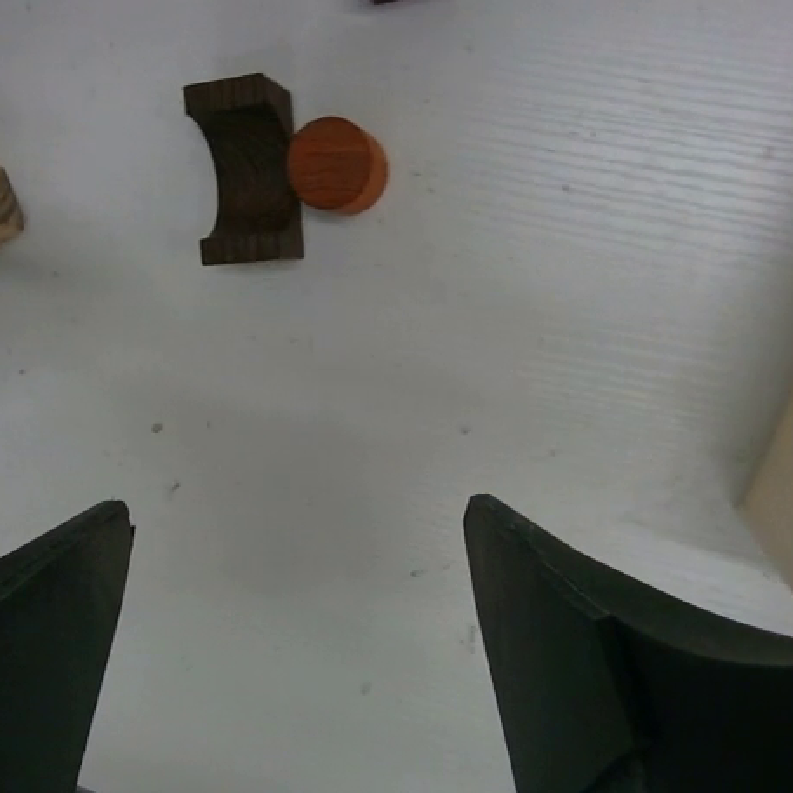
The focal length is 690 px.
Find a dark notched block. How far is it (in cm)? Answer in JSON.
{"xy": [242, 113], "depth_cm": 22.6}
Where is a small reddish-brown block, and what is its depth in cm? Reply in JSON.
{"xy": [336, 164], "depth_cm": 21.8}
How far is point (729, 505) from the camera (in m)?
0.237
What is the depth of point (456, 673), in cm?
28.1
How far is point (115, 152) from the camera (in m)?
0.267
